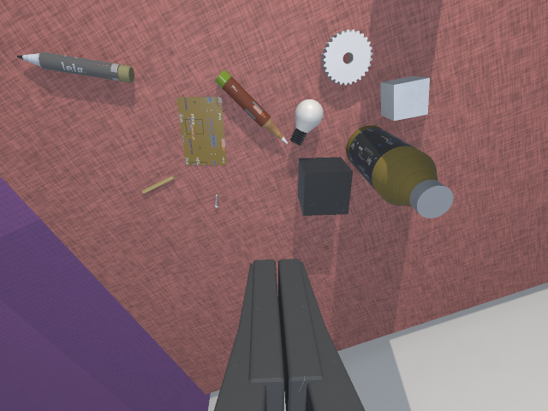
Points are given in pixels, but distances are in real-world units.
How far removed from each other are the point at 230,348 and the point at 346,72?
19.90 inches

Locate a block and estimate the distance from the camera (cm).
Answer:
(405, 98), 32.7 cm

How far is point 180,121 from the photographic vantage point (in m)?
0.36

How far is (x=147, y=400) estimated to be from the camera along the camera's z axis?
6.422 feet

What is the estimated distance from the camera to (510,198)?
43.7 centimetres

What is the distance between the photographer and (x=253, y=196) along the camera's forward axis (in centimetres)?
41.6

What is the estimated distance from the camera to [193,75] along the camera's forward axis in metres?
0.34

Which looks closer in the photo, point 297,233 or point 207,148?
point 207,148

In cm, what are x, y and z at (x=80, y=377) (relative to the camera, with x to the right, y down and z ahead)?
(-120.5, 106.7, 182.2)

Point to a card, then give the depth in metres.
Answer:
[202, 130], 0.371 metres

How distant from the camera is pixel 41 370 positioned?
69.96 inches

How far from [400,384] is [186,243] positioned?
0.44 meters

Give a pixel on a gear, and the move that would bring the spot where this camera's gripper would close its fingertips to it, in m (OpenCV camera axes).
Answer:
(355, 53), offset (0.090, -0.196, 0.230)

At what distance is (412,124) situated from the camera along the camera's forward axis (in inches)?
14.99

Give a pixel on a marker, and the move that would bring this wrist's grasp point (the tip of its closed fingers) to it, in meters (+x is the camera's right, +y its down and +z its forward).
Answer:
[247, 103], offset (-0.032, -0.146, 0.245)

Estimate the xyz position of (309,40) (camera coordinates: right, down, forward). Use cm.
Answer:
(4.0, -18.7, 33.2)

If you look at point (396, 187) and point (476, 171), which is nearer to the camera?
point (396, 187)

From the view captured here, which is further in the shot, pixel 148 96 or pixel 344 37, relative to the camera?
pixel 148 96

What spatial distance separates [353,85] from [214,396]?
2.205 ft

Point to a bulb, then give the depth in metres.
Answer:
[306,119], 0.339 metres

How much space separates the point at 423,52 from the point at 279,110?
180mm

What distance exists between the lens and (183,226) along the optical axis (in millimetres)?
432

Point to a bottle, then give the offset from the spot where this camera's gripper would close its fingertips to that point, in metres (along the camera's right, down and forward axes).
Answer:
(398, 171), offset (0.113, -0.057, 0.170)
